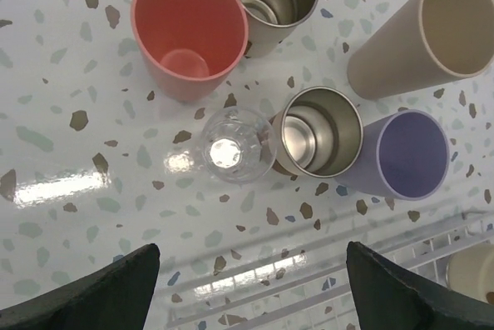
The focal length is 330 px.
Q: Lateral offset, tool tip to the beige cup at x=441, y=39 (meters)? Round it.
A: 0.18 right
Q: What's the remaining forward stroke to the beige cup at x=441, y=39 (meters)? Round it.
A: 0.24
